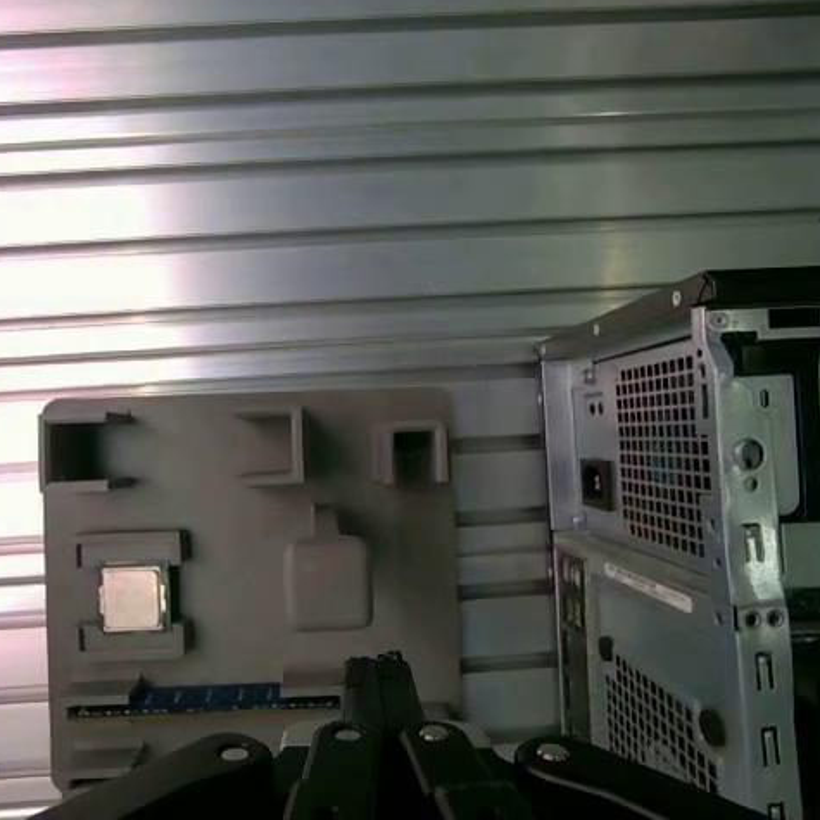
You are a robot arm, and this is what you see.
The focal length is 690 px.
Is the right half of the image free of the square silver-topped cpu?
yes

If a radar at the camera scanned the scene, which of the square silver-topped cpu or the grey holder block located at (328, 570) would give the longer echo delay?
the square silver-topped cpu

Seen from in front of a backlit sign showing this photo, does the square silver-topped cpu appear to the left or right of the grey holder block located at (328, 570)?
left

